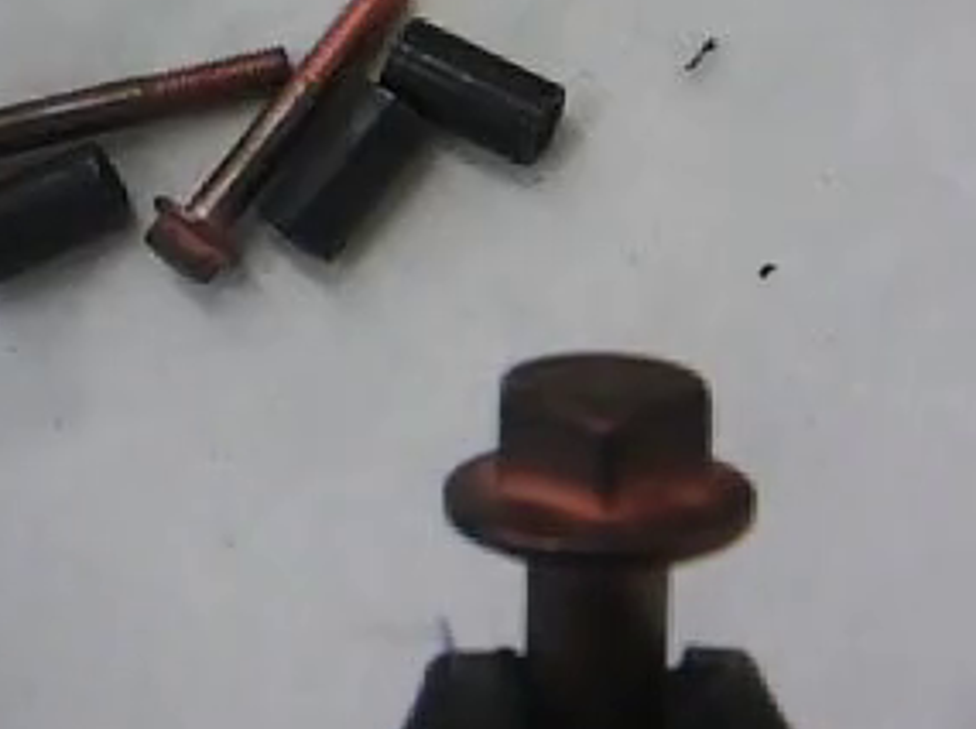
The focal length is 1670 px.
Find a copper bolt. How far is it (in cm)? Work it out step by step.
Position in the image: (196, 234)
Opposite edges: (167, 263), (409, 6)
Size in the image = √((409 − 167)² + (263 − 6)²) = 353 px
Real size ≈ 7.1 cm
Distance from the camera = focal length × real size / size in the image = 1670 × 7.1 / 353 = 33.6 cm
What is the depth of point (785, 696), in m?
0.311
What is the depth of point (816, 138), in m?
0.334
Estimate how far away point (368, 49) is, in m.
0.330
